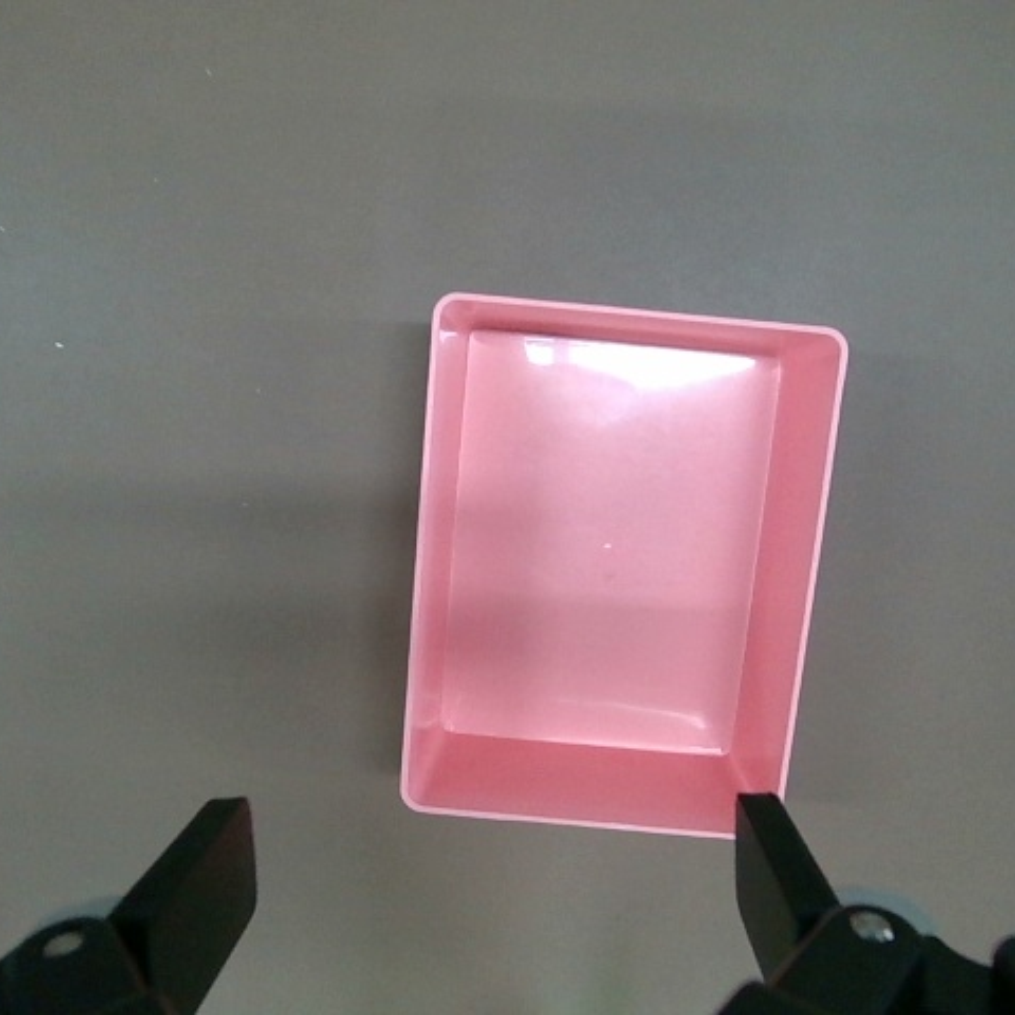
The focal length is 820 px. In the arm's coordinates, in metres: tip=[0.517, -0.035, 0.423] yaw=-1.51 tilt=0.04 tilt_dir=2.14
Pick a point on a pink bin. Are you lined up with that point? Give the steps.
Pink bin: at (616, 571)
Going straight down, the gripper lands at: (546, 514)
Gap right in the image ≈ 0.050 m
Gap up in the image ≈ -0.042 m
Image right, in the arm's axes = (cos(yaw), sin(yaw)) = (cos(-1.51), sin(-1.51)) = (0.061, -0.998)
Image up, in the arm's axes = (-sin(yaw), cos(yaw)) = (0.998, 0.061)
Move = gap right · image right + gap up · image up = 0.050 · (0.061, -0.998) + (-0.042) · (0.998, 0.061) = (-0.039, -0.052) m
Goal = tip + move = (0.517, -0.035) + (-0.039, -0.052) = (0.478, -0.087) m
Distance to move = √((-0.039)² + (-0.052)²) = 0.065 m
Lined up (within 0.02 m)? 0.065 ≥ 0.02, so no
